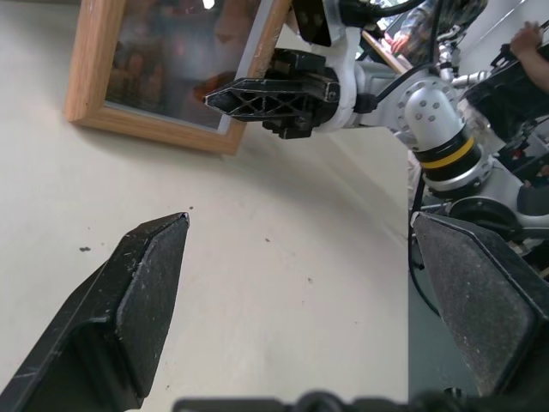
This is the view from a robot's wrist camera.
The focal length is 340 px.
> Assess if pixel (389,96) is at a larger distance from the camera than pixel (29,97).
yes
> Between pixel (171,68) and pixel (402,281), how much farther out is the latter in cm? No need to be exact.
11 cm
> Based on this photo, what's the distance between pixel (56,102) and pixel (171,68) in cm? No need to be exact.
8 cm
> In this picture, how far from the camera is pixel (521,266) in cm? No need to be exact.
7 cm
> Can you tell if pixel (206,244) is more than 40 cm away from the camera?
no
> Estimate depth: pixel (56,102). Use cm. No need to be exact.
21 cm
